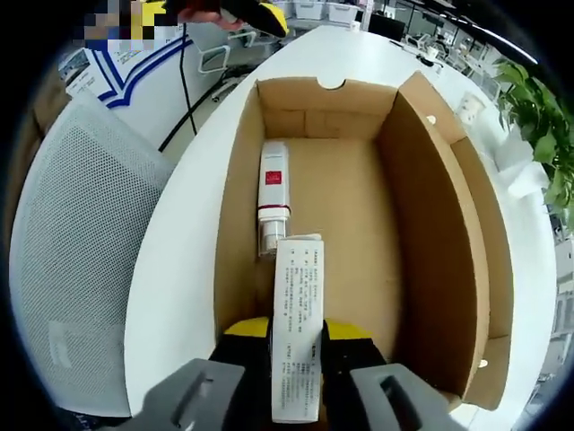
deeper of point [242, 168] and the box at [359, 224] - the box at [359, 224]
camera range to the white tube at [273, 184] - 166 millimeters
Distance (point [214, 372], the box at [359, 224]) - 170 millimeters
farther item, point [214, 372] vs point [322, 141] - point [322, 141]
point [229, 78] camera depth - 1412 millimeters
